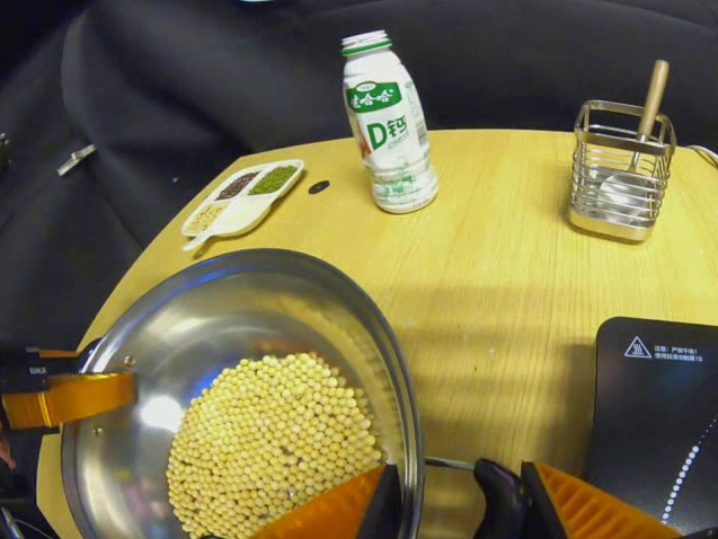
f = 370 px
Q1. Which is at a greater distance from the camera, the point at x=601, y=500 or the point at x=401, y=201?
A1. The point at x=401, y=201

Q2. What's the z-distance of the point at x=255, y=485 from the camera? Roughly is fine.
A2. 17cm

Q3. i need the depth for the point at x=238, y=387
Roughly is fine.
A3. 22cm

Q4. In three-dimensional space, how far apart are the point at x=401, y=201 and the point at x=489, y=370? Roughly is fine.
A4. 21cm

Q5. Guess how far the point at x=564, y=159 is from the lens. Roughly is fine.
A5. 35cm

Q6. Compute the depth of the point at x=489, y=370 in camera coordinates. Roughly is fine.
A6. 20cm

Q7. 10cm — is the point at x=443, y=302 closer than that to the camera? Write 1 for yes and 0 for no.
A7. 0

